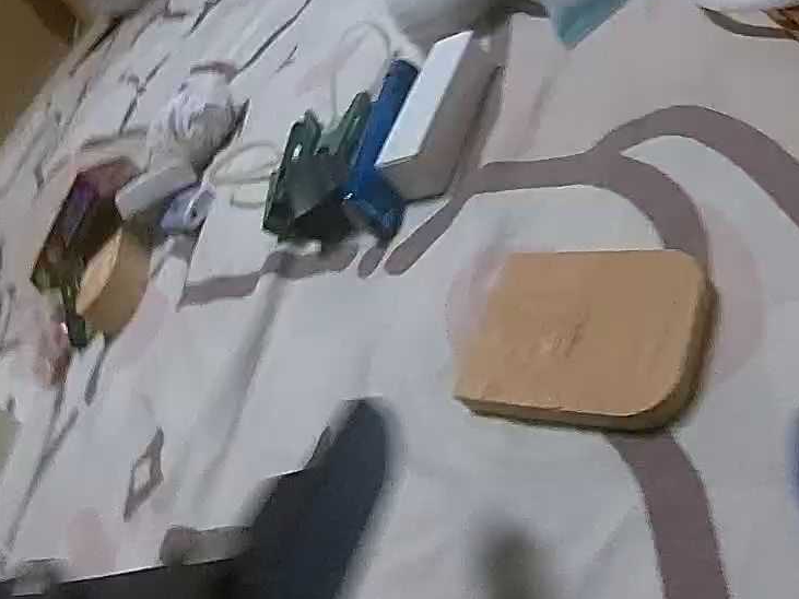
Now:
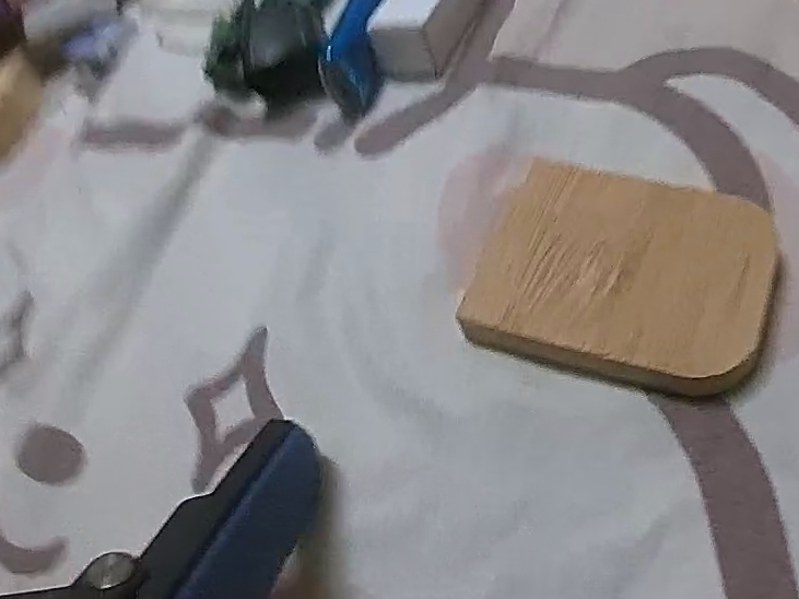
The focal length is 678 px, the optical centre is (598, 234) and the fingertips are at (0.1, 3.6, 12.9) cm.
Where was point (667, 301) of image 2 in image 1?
[608, 353]
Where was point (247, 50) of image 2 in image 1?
[291, 203]
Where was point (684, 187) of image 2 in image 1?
[626, 250]
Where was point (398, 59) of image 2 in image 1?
[410, 186]
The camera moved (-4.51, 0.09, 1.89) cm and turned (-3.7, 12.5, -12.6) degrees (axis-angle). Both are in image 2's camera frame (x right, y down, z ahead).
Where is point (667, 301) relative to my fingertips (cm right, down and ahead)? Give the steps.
In image 1: (608, 353)
Lens distortion: small
With the camera's turn undone = (608, 353) rotated by (3.7, -12.5, 12.6) degrees = (438, 294)
Parallax in x = 438 - 667 = -229 px
Pixels from centre = 438 - 598 = -160 px
Depth = (focal length · move right - pixels from centre · move ahead) / parallax = (678 · (-4.51) - (-160) · 1.89) / (-229) = (-3057.78 - (-302.4)) / (-229) = -2755.38 / (-229) = 12.0 cm
Right of the camera = (x - centre x) · depth / focal length = (667 - 598) · 12.0 / 678 = 1.2 cm
Down from the camera = (y - centre y) · depth / focal length = (301 - 234) · 12.0 / 678 = 1.2 cm
From the fingertips = (right, down, depth) - fingertips = (1.2, 1.2, 12.0) - (0.1, 3.6, 12.9) = (1.1, -2.4, -0.9) cm
Between the fingers? no
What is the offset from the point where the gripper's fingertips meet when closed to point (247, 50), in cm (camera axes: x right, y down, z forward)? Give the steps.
In image 1: (291, 203)
Lens distortion: too large to triangulate
Depth ≈ 17.5 cm
Right of the camera ≈ -10.3 cm
Down from the camera ≈ -5.4 cm
From the fingertips = (right, down, depth) - fingertips = (-10.3, -5.4, 17.5) - (0.1, 3.6, 12.9) = (-10.4, -9.0, 4.6) cm
Between the fingers? no
